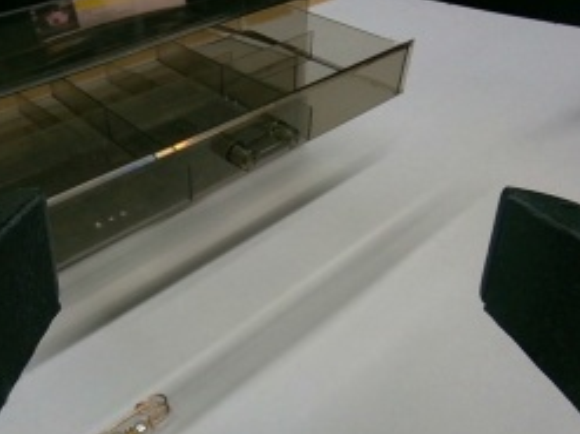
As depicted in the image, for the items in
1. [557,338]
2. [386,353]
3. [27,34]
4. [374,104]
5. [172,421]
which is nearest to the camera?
[557,338]

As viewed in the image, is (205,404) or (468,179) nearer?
(205,404)

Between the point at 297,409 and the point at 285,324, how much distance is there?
4.6 cm

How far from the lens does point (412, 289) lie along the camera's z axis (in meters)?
0.26

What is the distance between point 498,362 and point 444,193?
0.13 m

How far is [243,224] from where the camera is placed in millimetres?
307

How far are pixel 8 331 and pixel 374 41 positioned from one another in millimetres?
259

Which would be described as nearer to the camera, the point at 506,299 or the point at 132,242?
the point at 506,299

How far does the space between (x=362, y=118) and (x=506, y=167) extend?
4.56 inches

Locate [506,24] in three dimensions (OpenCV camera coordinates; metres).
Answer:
(0.244, -0.219, 0.616)

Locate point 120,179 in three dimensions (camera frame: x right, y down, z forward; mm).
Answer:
(-60, -13, 176)

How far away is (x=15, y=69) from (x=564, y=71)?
1.522 feet

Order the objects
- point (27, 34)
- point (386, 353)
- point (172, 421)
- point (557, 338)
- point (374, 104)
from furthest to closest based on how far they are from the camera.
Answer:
1. point (27, 34)
2. point (374, 104)
3. point (386, 353)
4. point (172, 421)
5. point (557, 338)

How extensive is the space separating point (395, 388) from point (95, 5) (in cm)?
30.9

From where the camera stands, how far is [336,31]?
0.30 meters

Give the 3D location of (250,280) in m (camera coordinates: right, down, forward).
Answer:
(-0.022, 0.034, 0.268)

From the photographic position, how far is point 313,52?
1.038 ft

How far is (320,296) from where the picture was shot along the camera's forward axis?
10.17 inches

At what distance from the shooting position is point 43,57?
318 millimetres

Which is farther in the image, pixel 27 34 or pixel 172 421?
pixel 27 34

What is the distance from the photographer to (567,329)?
8.3 cm

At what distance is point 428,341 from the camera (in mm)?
237

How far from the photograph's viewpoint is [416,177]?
350 mm
